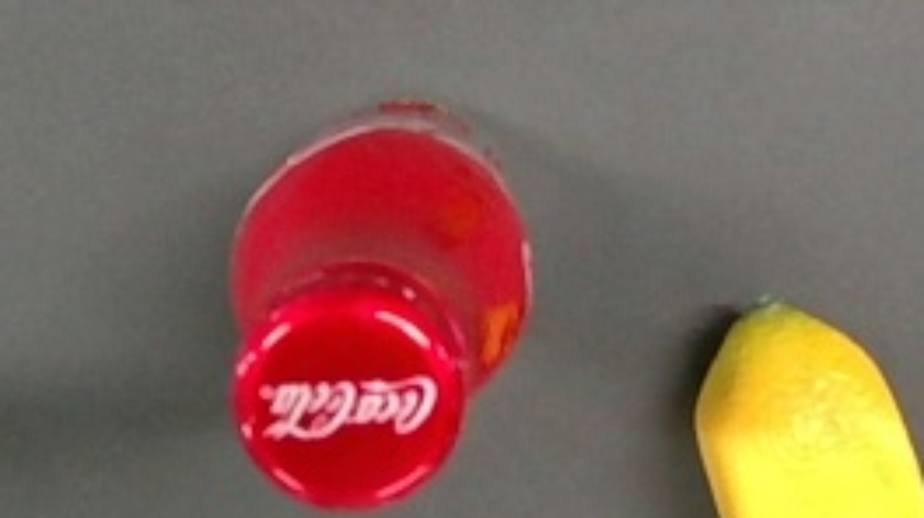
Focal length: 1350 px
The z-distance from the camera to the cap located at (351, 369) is 15 cm.
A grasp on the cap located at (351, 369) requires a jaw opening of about 3 cm.
